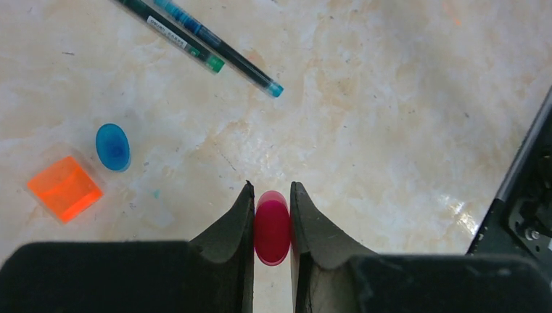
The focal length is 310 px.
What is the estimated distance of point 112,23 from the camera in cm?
20.8

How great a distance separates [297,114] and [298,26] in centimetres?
7.6

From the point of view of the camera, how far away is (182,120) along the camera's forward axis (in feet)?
0.723

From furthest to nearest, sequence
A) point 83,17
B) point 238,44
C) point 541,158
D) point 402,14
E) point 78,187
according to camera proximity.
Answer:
point 541,158
point 402,14
point 238,44
point 83,17
point 78,187

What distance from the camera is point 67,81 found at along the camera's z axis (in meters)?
0.195

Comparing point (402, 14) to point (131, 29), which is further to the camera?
point (402, 14)

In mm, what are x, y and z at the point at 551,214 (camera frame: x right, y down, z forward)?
(311, 65, 352)

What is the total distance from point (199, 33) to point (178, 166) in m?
0.096

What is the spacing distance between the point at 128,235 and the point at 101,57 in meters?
0.118

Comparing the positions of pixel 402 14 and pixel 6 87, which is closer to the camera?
pixel 6 87

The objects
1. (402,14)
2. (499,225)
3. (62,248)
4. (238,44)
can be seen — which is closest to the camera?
(62,248)

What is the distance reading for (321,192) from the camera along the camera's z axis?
258 mm

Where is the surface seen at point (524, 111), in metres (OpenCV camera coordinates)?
(0.301, -0.054, 0.374)

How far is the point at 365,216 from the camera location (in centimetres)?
27.2

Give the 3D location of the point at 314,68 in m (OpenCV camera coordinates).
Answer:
(0.033, -0.075, 0.266)

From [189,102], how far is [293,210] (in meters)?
0.144

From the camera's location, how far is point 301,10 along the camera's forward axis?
266 mm

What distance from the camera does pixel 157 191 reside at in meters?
0.210

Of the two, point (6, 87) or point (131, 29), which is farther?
point (131, 29)

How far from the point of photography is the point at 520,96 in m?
0.373

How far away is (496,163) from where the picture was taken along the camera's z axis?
0.345 meters

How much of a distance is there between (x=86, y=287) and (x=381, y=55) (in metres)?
0.310

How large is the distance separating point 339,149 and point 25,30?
0.767 feet
